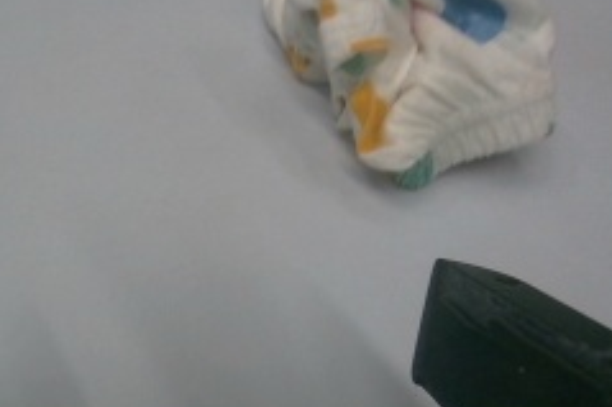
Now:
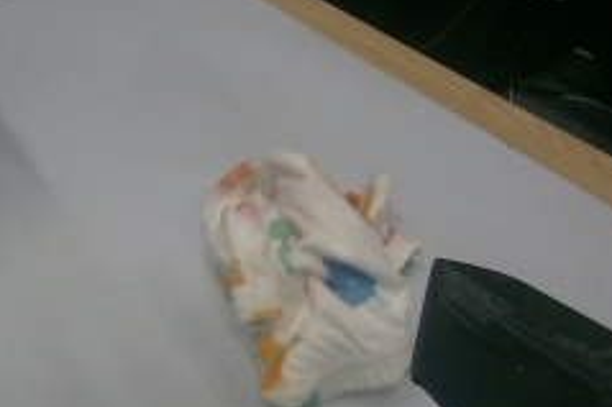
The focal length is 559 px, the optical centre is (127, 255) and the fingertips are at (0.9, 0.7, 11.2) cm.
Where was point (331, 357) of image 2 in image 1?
[452, 106]
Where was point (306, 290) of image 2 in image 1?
[413, 32]
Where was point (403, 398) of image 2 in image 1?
[541, 165]
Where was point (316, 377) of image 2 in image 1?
[431, 133]
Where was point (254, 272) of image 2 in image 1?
out of view
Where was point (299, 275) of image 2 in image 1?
[405, 8]
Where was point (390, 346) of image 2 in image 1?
[531, 90]
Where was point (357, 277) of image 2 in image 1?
[482, 9]
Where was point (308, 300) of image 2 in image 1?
[416, 44]
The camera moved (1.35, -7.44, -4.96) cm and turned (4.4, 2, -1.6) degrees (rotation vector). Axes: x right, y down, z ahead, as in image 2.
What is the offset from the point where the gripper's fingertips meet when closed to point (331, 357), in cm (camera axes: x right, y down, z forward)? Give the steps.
Match in image 1: (452, 106)
Lens distortion: small
With the camera's turn undone = (452, 106) rotated by (-4.4, -2, 1.6) degrees = (425, 162)
Shift in y = 162 − 357 = -195 px
Pixels from centre = 162 − 255 = -93 px
Depth = (focal length × move down − pixels from centre × move ahead) / shift = (559 × (-7.44) − (-93) × (-4.96)) / (-195) = (-4158.96 − 461.28) / (-195) = -4620.24 / (-195) = 23.7 cm
Right of the camera = (x − centre x) × depth / focal length = (331 − 127) × 23.7 / 559 = 8.6 cm
Down from the camera = (y − centre y) × depth / focal length = (357 − 255) × 23.7 / 559 = 4.3 cm
From the fingertips = (right, down, depth) − fingertips = (8.6, 4.3, 23.7) − (0.9, 0.7, 11.2) = (7.7, 3.6, 12.5) cm
Between the fingers? no
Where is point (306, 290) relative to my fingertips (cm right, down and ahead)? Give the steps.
Match in image 1: (413, 32)
Lens distortion: small
With the camera's turn undone = (413, 32) rotated by (-4.4, -2, 1.6) degrees = (387, 91)
Shift in y = 91 − 290 = -199 px
Pixels from centre = 91 − 255 = -164 px
Depth = (focal length × move down − pixels from centre × move ahead) / shift = (559 × (-7.44) − (-164) × (-4.96)) / (-199) = (-4158.96 − 813.44) / (-199) = -4972.4 / (-199) = 25.0 cm
Right of the camera = (x − centre x) × depth / focal length = (306 − 127) × 25.0 / 559 = 8.0 cm
Down from the camera = (y − centre y) × depth / focal length = (290 − 255) × 25.0 / 559 = 1.6 cm
From the fingertips = (right, down, depth) − fingertips = (8.0, 1.6, 25.0) − (0.9, 0.7, 11.2) = (7.1, 0.9, 13.8) cm
Between the fingers? no
